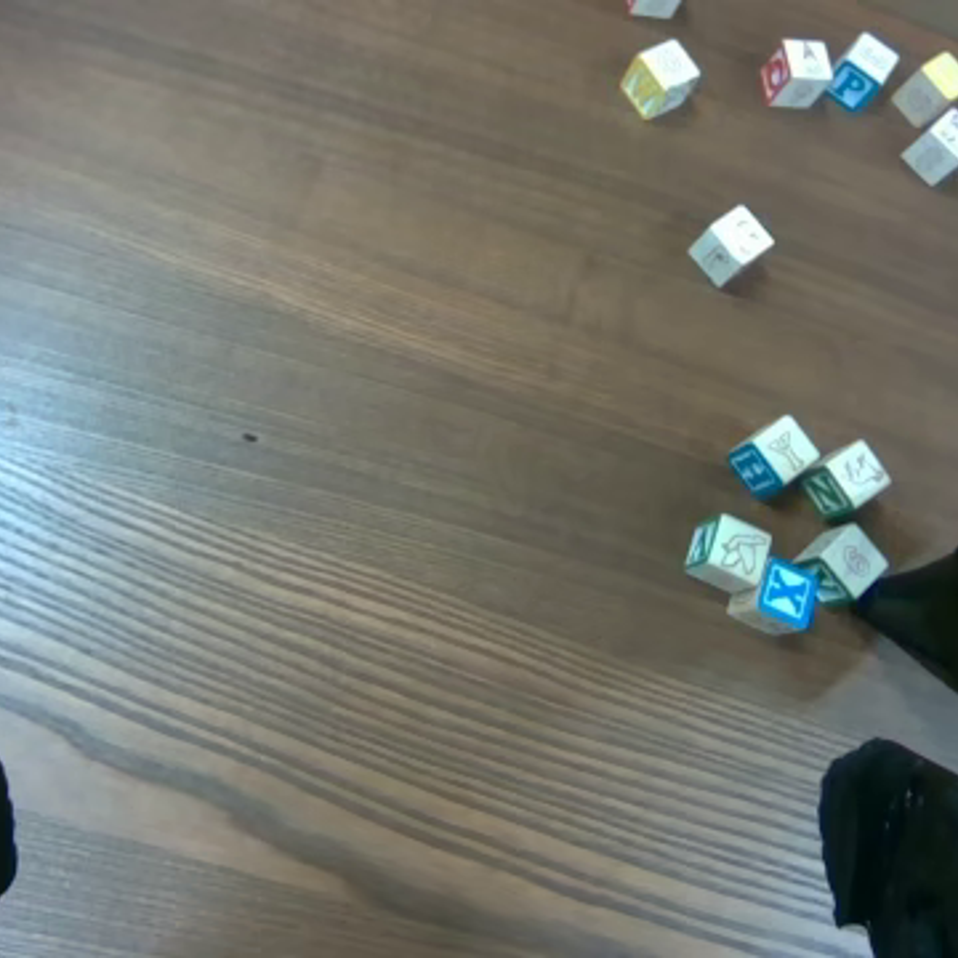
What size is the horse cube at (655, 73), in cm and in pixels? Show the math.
True size: about 3.9 cm
Endpoints: (641, 53), (678, 105)
Apparent size = sqrt((678 - 641)^2 + (105 - 53)^2) = 64 px
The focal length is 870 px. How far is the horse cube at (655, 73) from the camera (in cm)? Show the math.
Distance from the camera = focal length * true size / apparent size = 870 * 3.9 / 64 = 53.0 cm
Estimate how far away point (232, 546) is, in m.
0.427
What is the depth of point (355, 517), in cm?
44.2
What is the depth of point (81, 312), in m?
0.446
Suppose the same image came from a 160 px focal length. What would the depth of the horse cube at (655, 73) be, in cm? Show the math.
Distance from the camera = focal length * true size / apparent size = 160 * 3.9 / 64 = 9.8 cm
